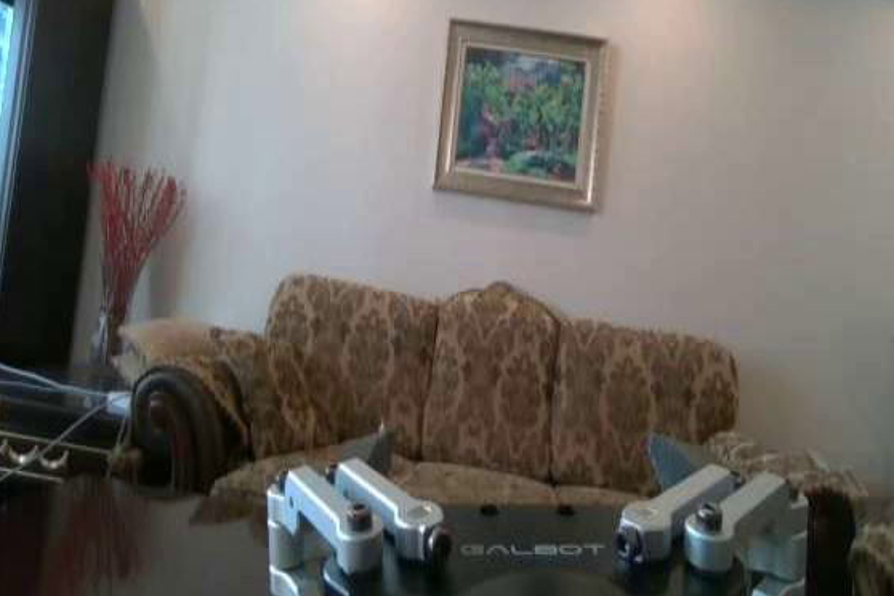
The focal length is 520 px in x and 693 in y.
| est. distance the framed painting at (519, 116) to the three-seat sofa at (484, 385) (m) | 1.03 |
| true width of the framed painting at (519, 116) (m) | 0.78 |
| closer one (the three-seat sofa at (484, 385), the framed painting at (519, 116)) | three-seat sofa |
